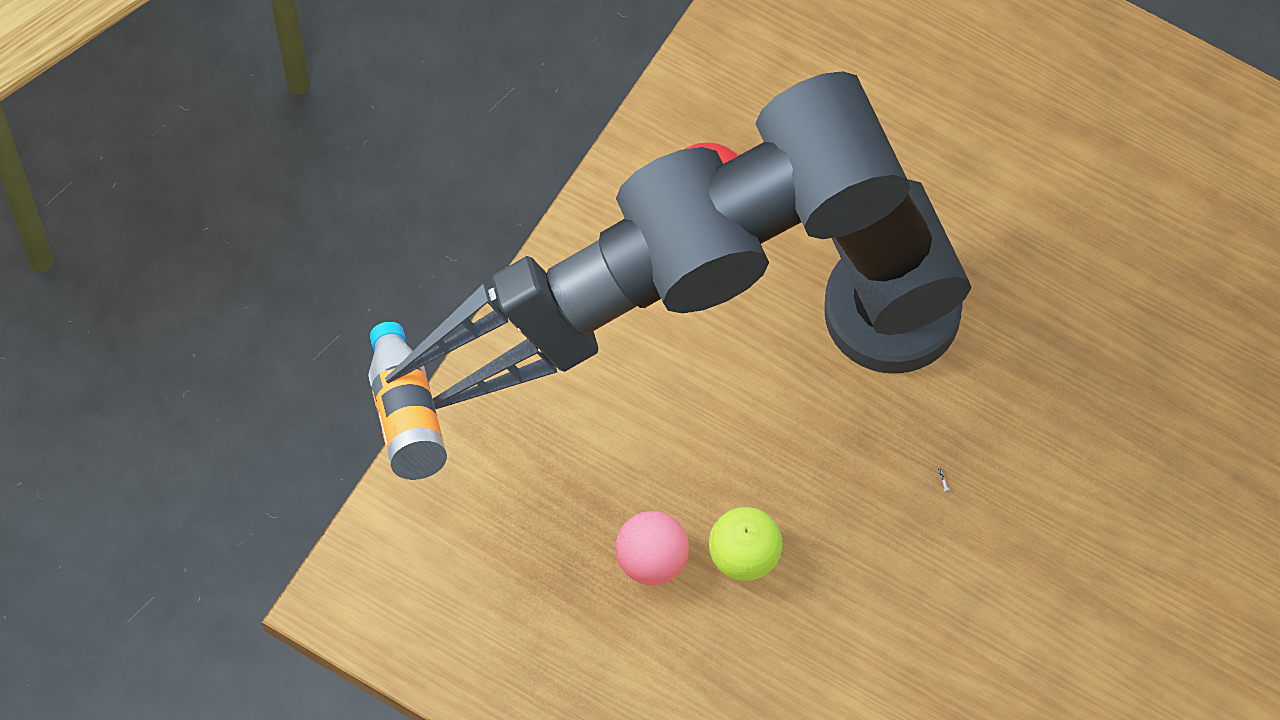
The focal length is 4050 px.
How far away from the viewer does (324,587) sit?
3674 millimetres

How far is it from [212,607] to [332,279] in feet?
1.417

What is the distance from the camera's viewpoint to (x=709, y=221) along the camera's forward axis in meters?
3.386

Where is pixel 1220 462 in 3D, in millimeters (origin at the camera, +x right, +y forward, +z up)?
(533, 3715, -94)

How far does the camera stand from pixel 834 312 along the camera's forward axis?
3.741 meters

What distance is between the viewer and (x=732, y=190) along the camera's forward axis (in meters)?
3.394

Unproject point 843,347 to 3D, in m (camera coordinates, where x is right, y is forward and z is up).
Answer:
(0.188, 3.746, 0.012)

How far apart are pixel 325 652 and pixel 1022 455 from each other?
662mm

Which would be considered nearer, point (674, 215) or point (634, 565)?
point (674, 215)

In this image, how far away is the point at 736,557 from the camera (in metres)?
3.625

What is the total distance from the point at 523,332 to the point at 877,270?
344 mm

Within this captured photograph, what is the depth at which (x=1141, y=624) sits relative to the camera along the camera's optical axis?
3.653m

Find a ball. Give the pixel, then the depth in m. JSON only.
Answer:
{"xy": [652, 548], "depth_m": 3.618}

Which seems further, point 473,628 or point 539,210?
point 539,210

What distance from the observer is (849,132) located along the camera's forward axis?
337.1 centimetres

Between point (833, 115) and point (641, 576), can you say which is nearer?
point (833, 115)

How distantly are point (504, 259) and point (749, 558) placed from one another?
1.252 meters

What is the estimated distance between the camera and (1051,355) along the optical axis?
3.760 m
